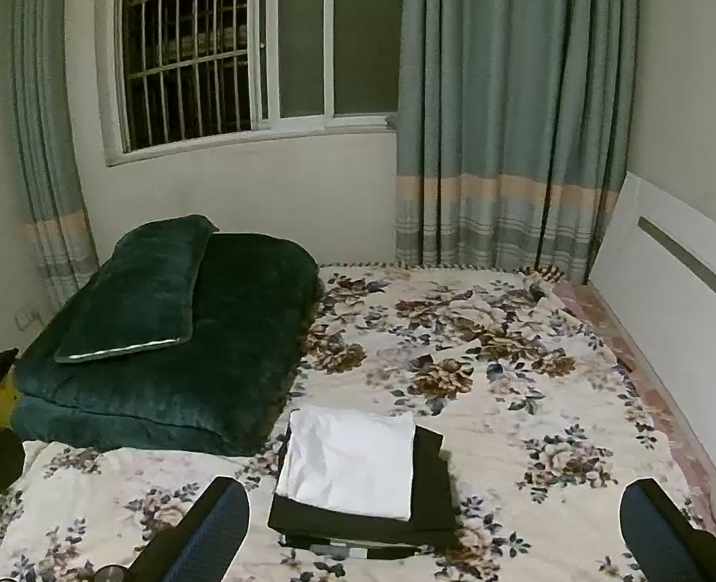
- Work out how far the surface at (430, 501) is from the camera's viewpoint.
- 669 millimeters
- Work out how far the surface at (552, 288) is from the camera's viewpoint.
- 1387 millimeters
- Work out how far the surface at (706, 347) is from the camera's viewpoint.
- 829 millimeters
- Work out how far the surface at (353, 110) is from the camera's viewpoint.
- 1665 millimeters
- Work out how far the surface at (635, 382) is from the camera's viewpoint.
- 982 millimeters
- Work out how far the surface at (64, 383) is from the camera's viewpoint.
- 910 millimeters
